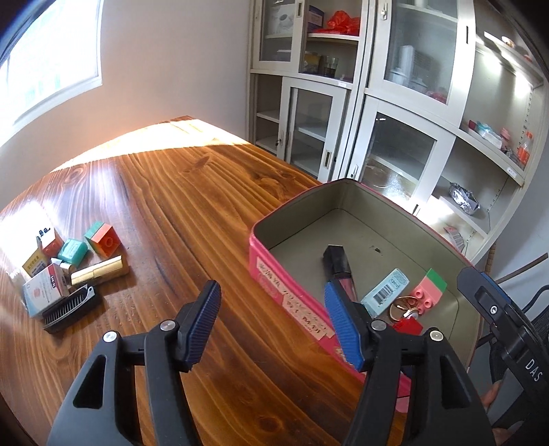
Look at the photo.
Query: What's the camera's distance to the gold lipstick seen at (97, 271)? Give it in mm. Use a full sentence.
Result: From the viewpoint of this photo, the gold lipstick seen at (97, 271) is 174 mm away.
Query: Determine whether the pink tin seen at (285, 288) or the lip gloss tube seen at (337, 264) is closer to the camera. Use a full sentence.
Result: Between the pink tin seen at (285, 288) and the lip gloss tube seen at (337, 264), the one that comes first in depth is the pink tin.
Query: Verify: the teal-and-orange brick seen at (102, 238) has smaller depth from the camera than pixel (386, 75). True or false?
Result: True
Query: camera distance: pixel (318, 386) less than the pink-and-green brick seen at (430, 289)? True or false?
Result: True
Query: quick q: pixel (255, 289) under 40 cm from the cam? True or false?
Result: True
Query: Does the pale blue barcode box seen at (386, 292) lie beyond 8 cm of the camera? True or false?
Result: True
